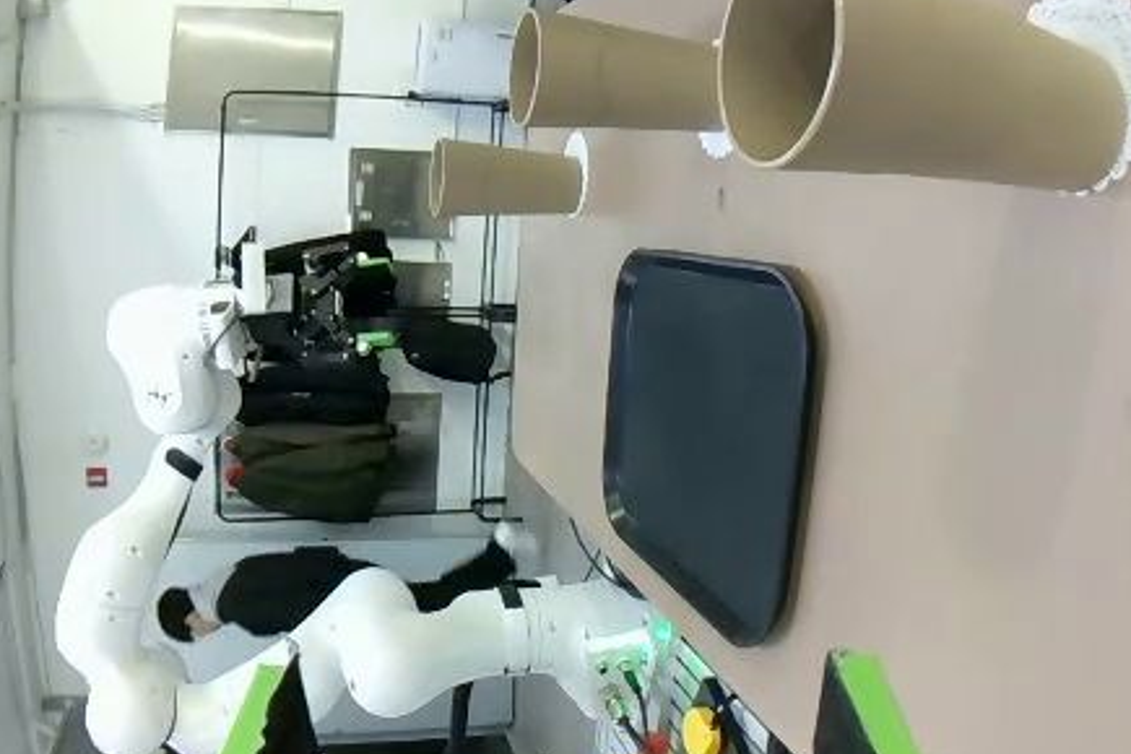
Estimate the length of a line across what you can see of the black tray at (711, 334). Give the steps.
Physical size ≈ 26.3 cm
Edges: (693, 603), (722, 261)
Apparent size = √((722 − 693)² + (603 − 261)²) = 343 px
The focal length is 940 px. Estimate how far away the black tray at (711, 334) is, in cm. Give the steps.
Depth = focal length × physical size / apparent size = 940 × 26.3 / 343 = 72.1 cm
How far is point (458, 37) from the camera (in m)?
3.962
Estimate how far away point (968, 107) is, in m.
0.292
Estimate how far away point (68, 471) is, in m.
4.265
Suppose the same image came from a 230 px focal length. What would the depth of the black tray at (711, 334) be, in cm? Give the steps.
Depth = focal length × physical size / apparent size = 230 × 26.3 / 343 = 17.6 cm
